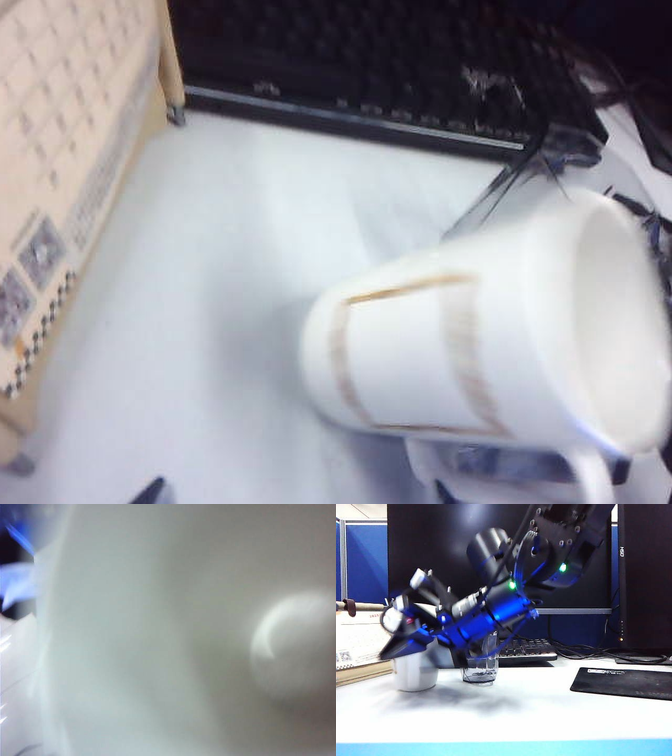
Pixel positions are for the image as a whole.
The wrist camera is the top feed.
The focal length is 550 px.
[INFO] viewer distance to the white cup at 440,348: 6.2 inches.
[INFO] closer: pixel 438,425 or pixel 266,362: Pixel 438,425.
[INFO] estimated 3D distance, pixel 319,265 to pixel 266,362: 2.6 inches.
[INFO] pixel 129,367 depth from viewpoint: 8.7 inches.
[INFO] measured depth of pixel 540,233: 5.8 inches.
[INFO] lens-to-pixel 319,265 distance: 11.6 inches.
[INFO] depth of pixel 73,77: 7.3 inches.
[INFO] depth of pixel 593,131: 17.6 inches.
